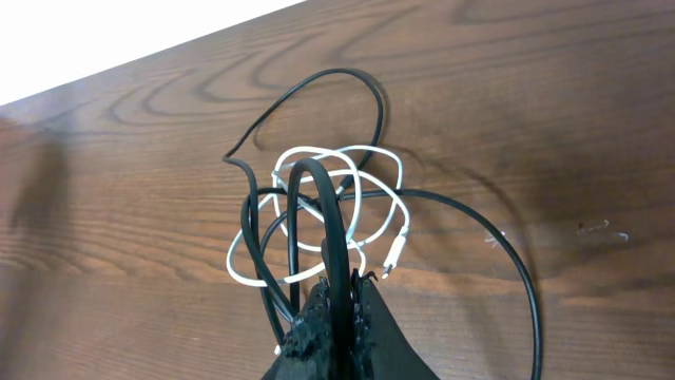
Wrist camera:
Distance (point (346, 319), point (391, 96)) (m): 0.278
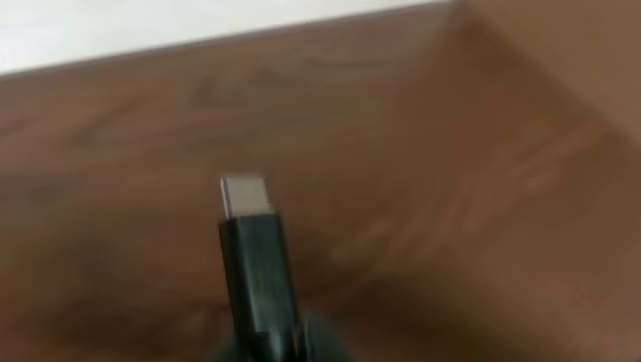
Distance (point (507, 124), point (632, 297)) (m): 0.252
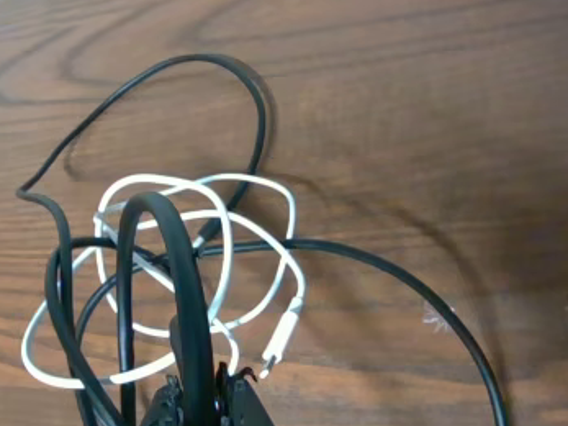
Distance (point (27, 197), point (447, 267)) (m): 0.277
